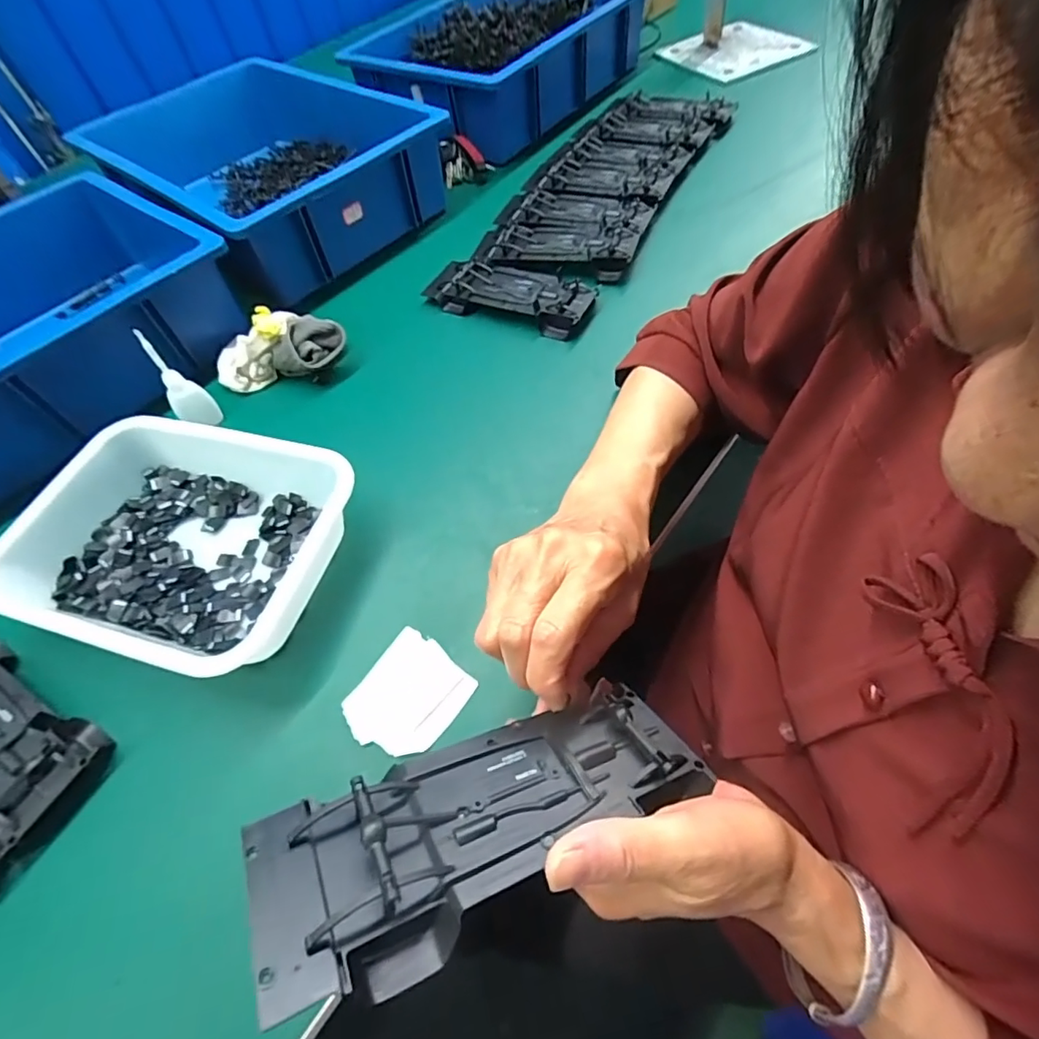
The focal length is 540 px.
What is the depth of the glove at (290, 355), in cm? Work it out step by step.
Edges: (220, 351), (344, 351)
Actual size ~ 13.0 cm
Apparent size = 344 - 220 = 124 px
Depth = focal length * actual size / apparent size = 540 * 13.0 / 124 = 56.6 cm
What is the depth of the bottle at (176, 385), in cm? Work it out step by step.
Edges: (134, 334), (223, 415)
Actual size ~ 11.4 cm
Apparent size = sqrt((223 - 134)**2 + (415 - 334)**2) = 120 px
Depth = focal length * actual size / apparent size = 540 * 11.4 / 120 = 51.3 cm
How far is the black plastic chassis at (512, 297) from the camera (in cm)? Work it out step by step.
Edges: (434, 278), (590, 316)
Actual size ~ 18.0 cm
Apparent size = sqrt((590 - 434)**2 + (316 - 278)**2) = 161 px
Depth = focal length * actual size / apparent size = 540 * 18.0 / 161 = 60.4 cm
